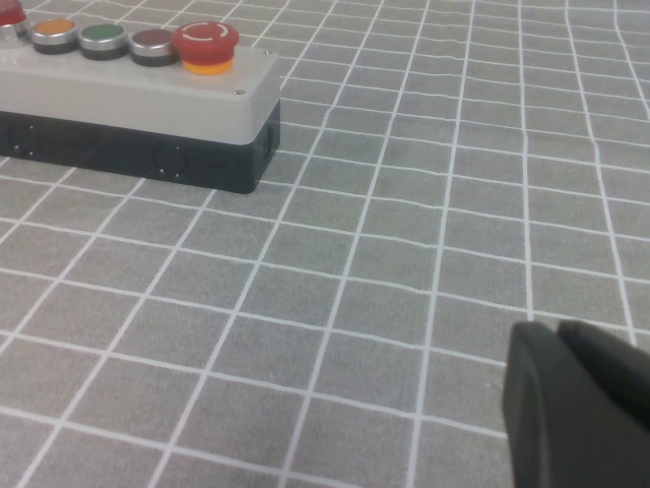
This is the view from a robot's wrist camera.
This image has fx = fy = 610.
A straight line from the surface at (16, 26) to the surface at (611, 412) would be 41 centimetres long.
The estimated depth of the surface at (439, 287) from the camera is 32 centimetres.
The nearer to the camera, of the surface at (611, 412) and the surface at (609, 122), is the surface at (611, 412).
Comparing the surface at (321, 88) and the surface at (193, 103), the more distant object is the surface at (321, 88).
